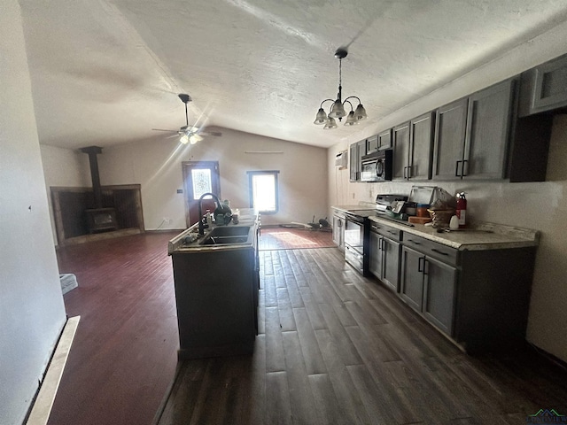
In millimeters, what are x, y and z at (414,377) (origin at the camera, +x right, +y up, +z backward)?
(905, -1144, -1571)

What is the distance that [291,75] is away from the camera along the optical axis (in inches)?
106

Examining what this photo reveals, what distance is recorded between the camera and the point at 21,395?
1.38 meters

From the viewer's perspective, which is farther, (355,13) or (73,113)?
(73,113)

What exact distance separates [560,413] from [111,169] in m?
8.65

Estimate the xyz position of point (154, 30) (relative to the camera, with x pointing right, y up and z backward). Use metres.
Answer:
(-1.24, 1.76, -2.19)

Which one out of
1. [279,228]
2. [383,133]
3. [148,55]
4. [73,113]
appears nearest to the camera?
[148,55]

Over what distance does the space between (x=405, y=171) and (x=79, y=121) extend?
5786 mm

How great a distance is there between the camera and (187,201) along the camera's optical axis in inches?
265

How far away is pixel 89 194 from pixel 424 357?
26.5 feet

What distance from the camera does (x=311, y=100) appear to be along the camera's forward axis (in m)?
3.34

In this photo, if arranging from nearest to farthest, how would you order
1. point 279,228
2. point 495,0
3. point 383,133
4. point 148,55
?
1. point 495,0
2. point 148,55
3. point 383,133
4. point 279,228

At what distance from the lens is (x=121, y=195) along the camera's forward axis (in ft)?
21.6

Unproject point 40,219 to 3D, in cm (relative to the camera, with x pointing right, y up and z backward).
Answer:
(-218, -6, -203)

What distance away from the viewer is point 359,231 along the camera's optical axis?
3.30m

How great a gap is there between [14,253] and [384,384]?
266 cm

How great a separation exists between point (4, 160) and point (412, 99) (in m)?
4.00

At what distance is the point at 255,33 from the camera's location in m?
1.98

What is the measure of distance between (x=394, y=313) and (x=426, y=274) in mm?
583

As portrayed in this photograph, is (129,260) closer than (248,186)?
Yes

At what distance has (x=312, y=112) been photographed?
3.89 meters

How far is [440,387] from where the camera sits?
4.89 ft
